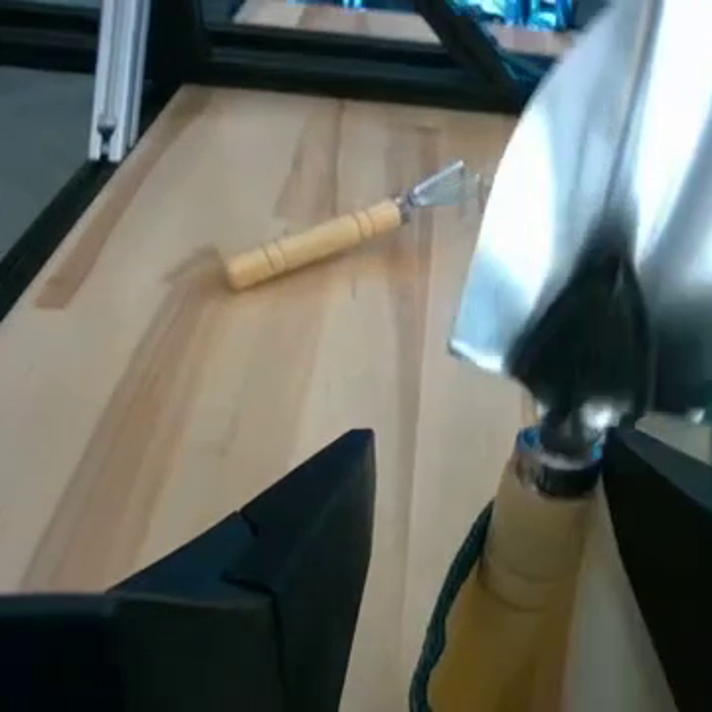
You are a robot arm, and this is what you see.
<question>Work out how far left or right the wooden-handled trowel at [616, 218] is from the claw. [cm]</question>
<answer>right: 1.5 cm</answer>
